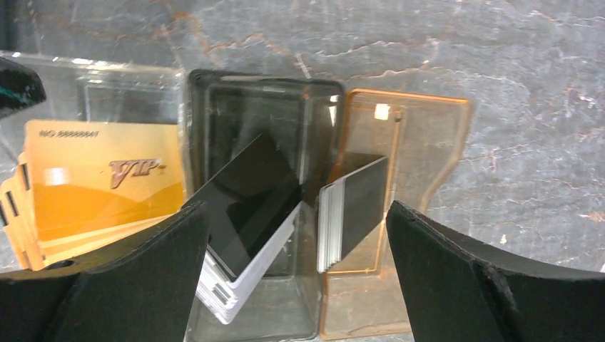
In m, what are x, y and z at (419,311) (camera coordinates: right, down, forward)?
(0.042, 0.050, 0.109)

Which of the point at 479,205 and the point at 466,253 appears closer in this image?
the point at 466,253

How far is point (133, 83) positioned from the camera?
0.653ft

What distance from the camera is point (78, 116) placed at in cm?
19.7

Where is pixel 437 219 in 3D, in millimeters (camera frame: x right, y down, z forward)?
(123, 43, 277)

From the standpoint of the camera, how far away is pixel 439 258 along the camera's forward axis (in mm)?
93

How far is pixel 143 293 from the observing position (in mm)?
87

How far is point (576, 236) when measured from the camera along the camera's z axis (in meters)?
0.321

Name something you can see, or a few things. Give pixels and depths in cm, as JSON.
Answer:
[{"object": "stand", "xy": [428, 142], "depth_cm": 25.7}]

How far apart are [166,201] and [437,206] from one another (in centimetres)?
22.2

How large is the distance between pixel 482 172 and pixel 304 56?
0.189m

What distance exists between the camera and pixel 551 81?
0.269m

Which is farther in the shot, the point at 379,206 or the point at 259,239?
the point at 379,206

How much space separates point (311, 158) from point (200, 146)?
82 millimetres

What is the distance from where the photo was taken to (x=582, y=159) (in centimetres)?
29.8

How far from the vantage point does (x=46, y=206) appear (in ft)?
0.492

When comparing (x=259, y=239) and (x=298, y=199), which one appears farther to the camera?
(x=298, y=199)

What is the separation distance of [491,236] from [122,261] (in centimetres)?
31.9
